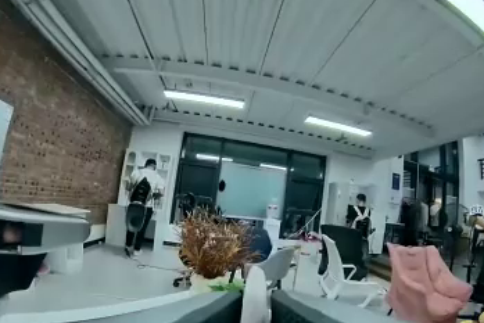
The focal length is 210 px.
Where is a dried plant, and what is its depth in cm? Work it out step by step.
Position in the image: (221, 247)
Edge pixels: (181, 235), (247, 259)
Apparent size = sqrt((247 - 181)^2 + (259 - 235)^2) = 70 px
Actual size ≈ 18.5 cm
Depth = focal length * actual size / apparent size = 210 * 18.5 / 70 = 55.5 cm
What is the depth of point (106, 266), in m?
2.294
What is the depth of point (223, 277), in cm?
53.7
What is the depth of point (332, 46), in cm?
193.6
